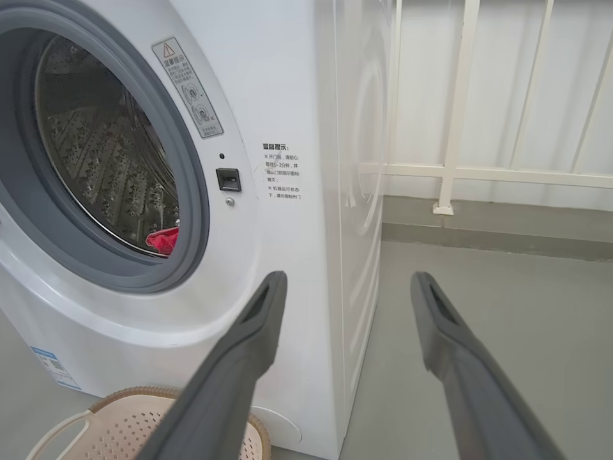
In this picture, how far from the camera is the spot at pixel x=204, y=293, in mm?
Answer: 390 millimeters
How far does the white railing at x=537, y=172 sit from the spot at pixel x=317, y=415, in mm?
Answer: 967 millimeters
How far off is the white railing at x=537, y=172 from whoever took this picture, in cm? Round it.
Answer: 91 centimeters
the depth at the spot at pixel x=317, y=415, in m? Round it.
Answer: 0.40 meters
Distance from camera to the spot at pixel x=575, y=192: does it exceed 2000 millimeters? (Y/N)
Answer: N
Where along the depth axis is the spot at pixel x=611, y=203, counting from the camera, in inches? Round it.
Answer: 38 inches
